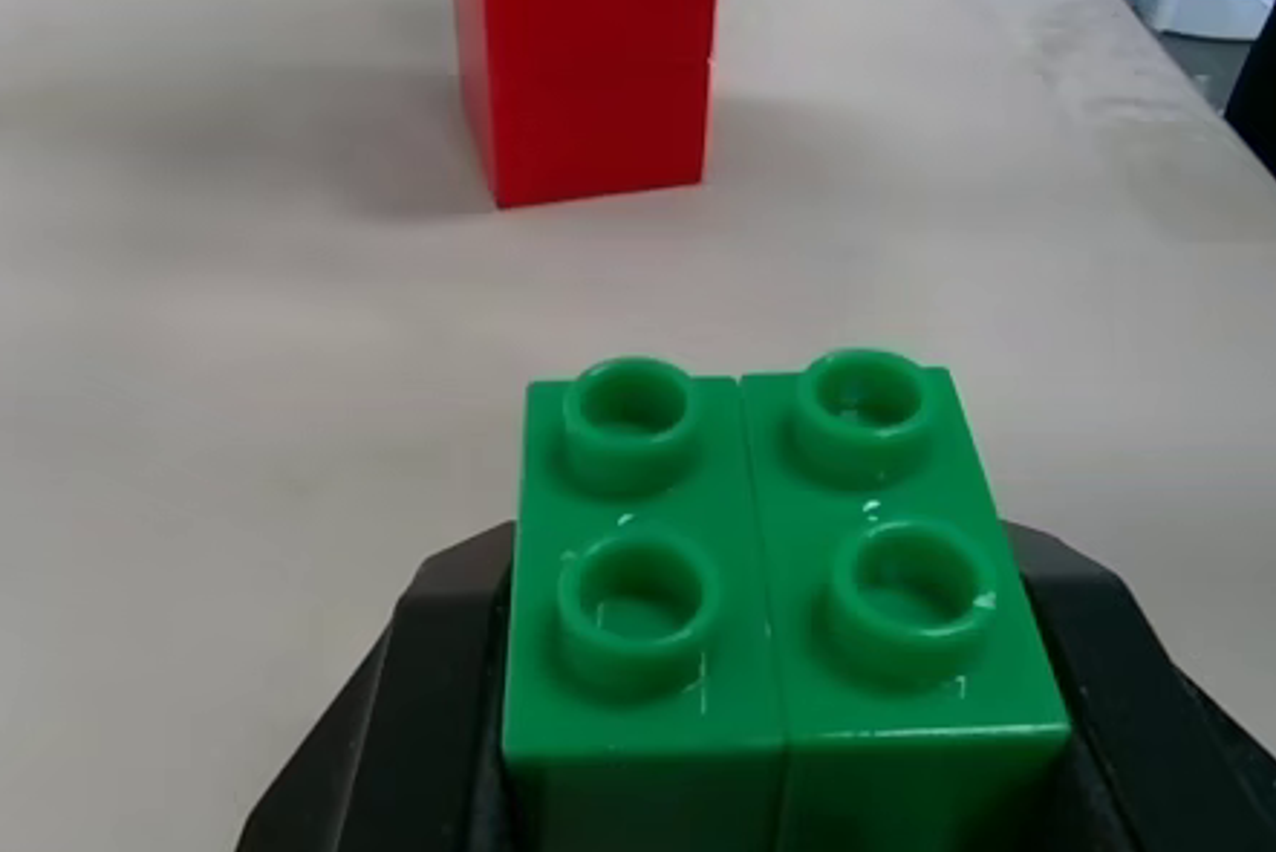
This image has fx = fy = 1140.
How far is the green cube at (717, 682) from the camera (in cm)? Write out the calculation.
Physical size ≈ 3.4 cm
Endpoints: (502, 687), (1053, 675)
Size in the image = √((1053 − 502)² + (687 − 675)²) = 551 px
Distance from the camera = focal length × physical size / size in the image = 1140 × 3.4 / 551 = 7.0 cm
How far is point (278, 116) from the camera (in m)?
0.18
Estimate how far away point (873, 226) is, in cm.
16.3
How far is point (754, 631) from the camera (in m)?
0.07
